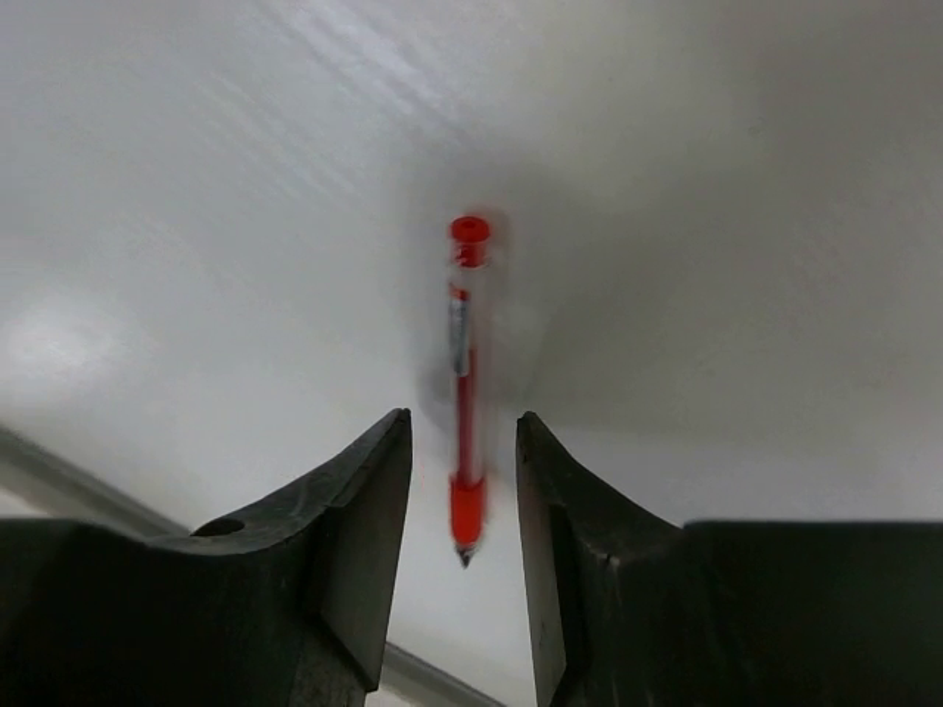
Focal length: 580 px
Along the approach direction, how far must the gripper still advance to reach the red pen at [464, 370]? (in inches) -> 0.4
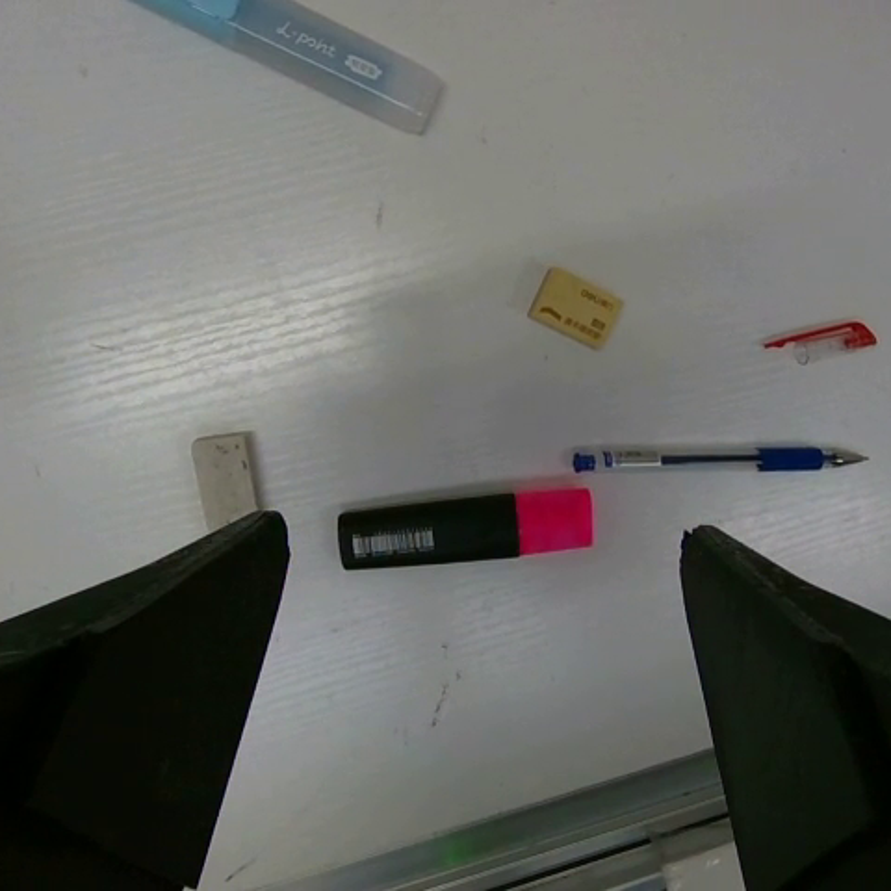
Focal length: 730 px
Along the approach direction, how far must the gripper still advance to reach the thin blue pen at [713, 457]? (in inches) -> 4.8
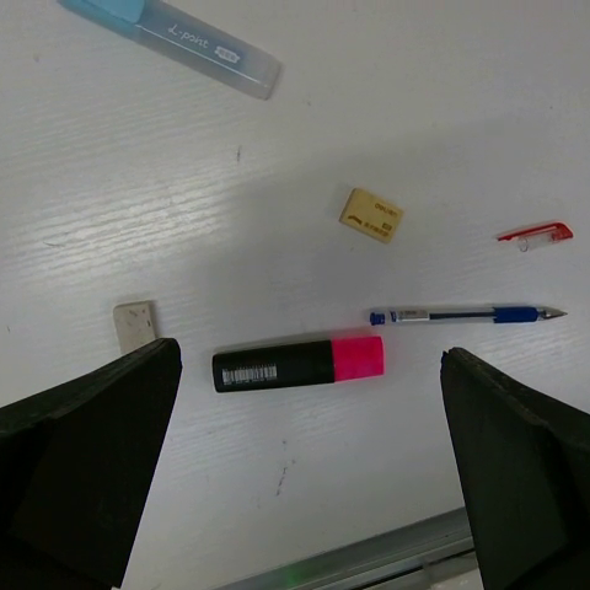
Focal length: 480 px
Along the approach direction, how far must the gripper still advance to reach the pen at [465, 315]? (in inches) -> 4.4
